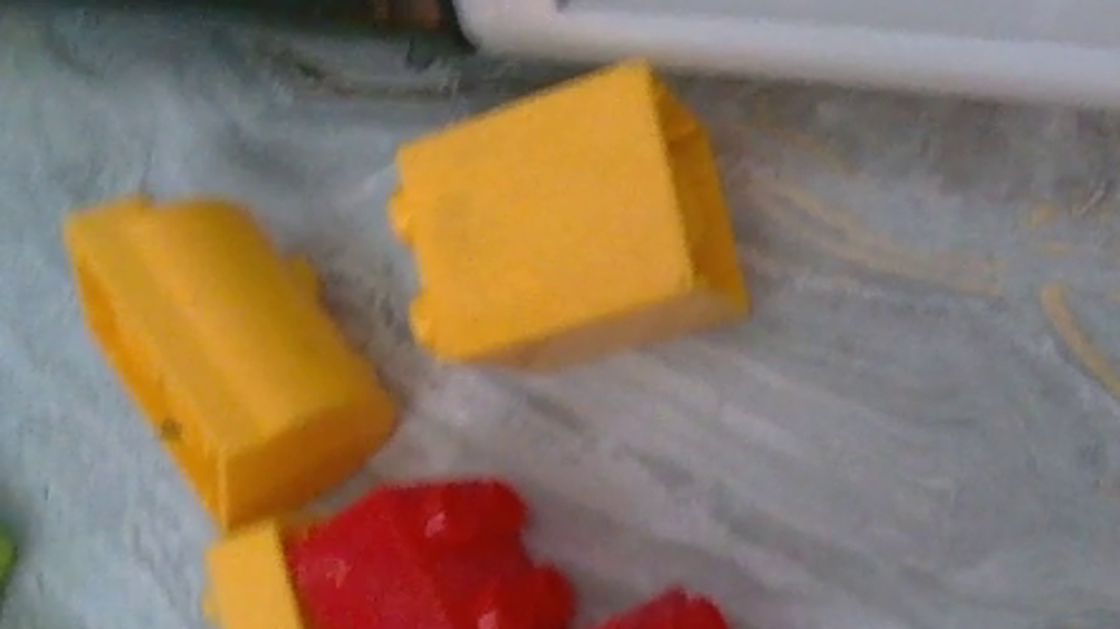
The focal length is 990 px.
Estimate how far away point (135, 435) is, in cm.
18.9
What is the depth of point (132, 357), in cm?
16.4
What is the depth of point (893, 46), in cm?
11.8
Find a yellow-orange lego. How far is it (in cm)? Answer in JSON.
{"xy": [565, 218], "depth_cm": 13.1}
